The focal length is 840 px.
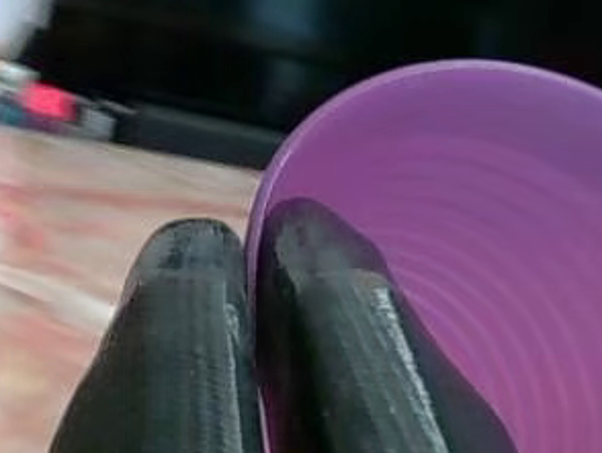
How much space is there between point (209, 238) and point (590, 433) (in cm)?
7.0

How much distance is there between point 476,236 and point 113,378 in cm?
7.9

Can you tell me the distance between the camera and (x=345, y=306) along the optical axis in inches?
2.78

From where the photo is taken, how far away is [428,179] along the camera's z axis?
0.125m

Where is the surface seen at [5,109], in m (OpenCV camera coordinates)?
(-0.416, -0.163, 1.118)

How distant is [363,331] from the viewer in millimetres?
68

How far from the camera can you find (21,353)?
16.09 inches

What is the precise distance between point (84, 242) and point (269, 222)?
491 mm

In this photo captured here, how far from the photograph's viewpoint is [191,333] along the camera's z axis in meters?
0.067

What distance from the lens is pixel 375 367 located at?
6.5 cm

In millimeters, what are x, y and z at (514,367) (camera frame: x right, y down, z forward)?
(32, 22, 133)

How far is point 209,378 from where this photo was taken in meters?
0.063

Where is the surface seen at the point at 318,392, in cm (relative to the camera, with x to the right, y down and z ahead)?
(0.1, 1.3, 6.6)

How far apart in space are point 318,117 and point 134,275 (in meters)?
0.037

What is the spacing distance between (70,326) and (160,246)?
15.07 inches

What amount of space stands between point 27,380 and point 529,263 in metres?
0.313

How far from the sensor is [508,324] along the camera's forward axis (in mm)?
134

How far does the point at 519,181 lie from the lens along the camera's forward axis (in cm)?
12.6
